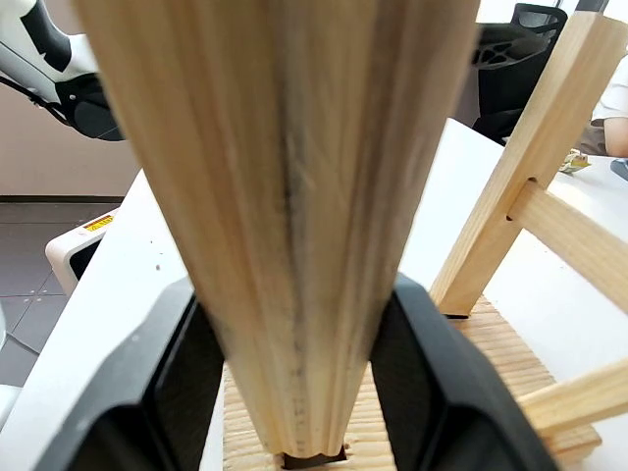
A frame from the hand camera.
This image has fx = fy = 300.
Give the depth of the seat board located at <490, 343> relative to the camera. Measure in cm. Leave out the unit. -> 23.7
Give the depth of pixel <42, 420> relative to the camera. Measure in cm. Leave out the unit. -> 18.3
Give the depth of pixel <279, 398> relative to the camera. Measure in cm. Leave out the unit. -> 9.3
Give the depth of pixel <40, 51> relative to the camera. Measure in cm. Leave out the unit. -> 26.2
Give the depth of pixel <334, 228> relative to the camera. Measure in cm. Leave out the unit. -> 5.4
